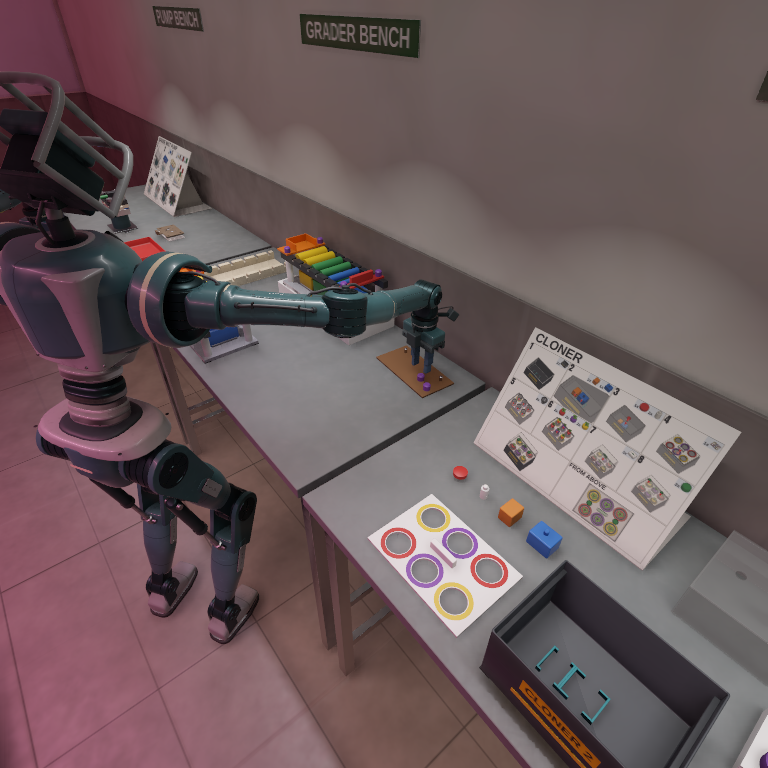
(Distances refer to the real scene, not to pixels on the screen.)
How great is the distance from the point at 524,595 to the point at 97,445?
90.6cm

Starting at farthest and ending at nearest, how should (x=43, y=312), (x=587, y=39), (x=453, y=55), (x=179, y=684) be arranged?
(x=179, y=684) → (x=453, y=55) → (x=43, y=312) → (x=587, y=39)

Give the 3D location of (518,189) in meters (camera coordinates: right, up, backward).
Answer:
(0.286, 0.413, -1.043)

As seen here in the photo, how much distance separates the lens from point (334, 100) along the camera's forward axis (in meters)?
1.404

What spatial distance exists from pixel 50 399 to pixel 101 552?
1126 millimetres

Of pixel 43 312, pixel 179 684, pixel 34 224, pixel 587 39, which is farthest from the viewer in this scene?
pixel 179 684

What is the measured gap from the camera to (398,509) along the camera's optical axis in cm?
101.1

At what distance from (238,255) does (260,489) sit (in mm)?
990

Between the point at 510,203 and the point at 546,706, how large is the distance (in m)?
0.926

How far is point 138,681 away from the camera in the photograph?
1.527m

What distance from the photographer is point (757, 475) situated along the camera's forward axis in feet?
2.877

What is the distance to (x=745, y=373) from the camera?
83.5 centimetres

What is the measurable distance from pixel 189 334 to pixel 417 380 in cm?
60.2

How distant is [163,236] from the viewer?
84.09 inches

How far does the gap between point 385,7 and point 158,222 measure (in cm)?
155.1

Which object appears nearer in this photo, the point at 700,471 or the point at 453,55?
the point at 700,471

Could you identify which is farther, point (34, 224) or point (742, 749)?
point (34, 224)

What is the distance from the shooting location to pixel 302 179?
5.583ft

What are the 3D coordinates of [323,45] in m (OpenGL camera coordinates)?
(-0.166, 0.926, -1.344)

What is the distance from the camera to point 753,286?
777mm

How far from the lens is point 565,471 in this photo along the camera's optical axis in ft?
3.308

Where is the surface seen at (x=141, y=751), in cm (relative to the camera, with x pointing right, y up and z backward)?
(-68.4, -103.7, -138.6)

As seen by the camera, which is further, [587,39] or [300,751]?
[300,751]
